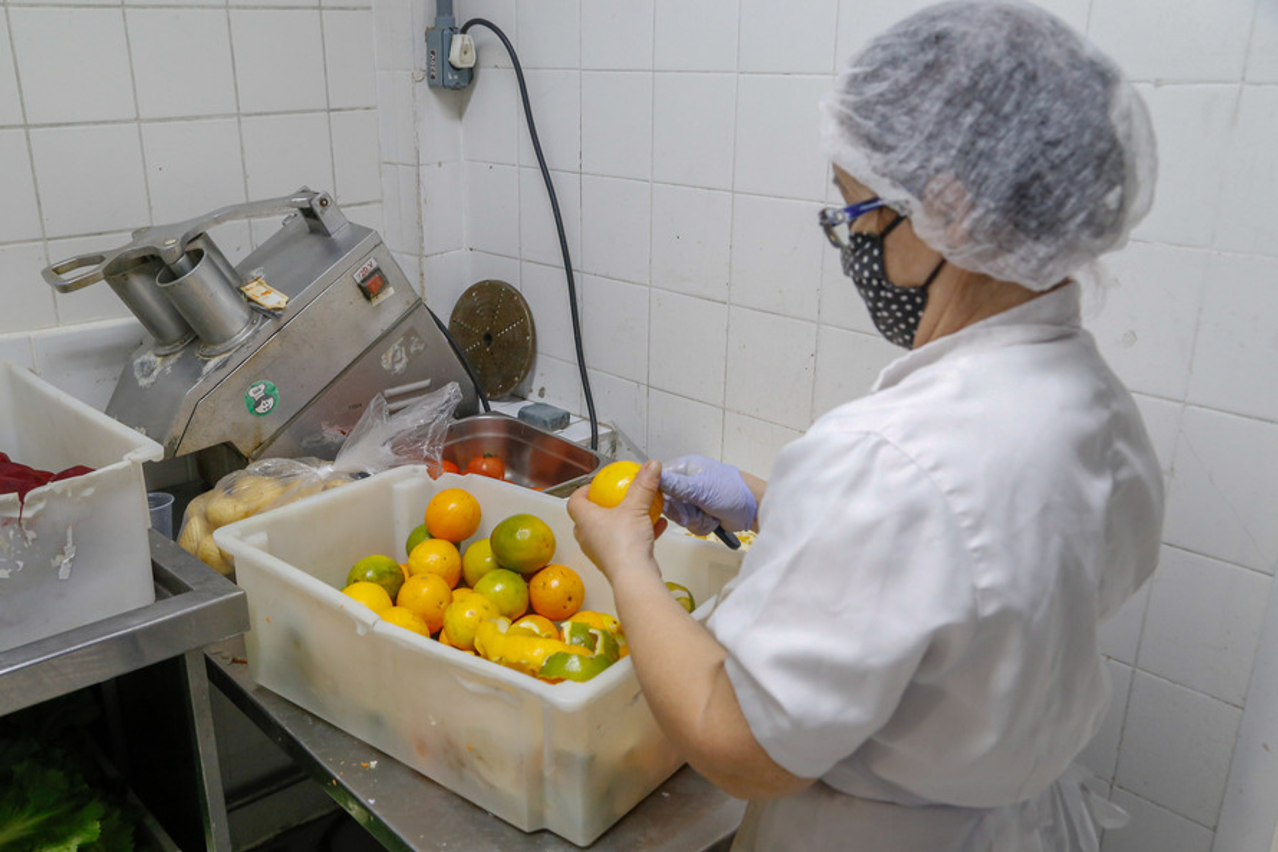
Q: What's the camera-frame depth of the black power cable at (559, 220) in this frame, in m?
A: approx. 2.12 m
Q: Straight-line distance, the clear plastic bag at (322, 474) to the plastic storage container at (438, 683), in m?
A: approx. 0.48 m
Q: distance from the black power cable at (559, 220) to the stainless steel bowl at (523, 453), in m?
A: approx. 0.35 m
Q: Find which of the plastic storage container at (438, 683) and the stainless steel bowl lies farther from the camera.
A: the stainless steel bowl
